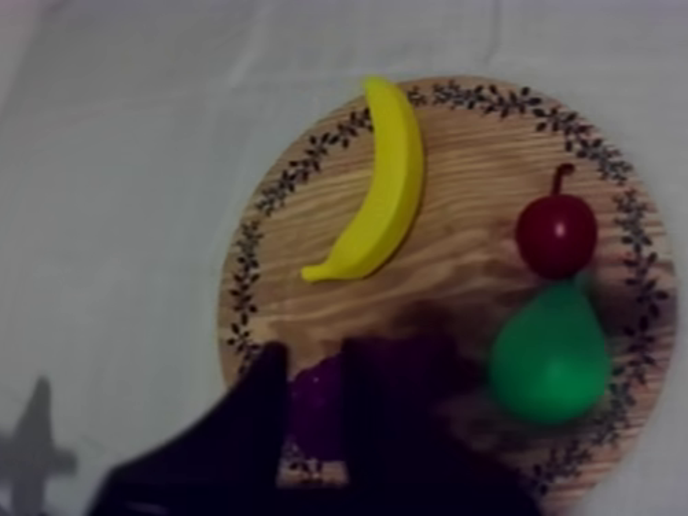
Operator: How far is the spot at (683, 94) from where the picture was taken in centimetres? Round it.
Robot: 30 cm
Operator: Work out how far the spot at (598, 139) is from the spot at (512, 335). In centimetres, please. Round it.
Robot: 14 cm
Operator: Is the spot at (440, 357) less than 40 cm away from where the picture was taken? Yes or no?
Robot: yes
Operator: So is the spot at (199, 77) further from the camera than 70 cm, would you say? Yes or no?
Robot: no
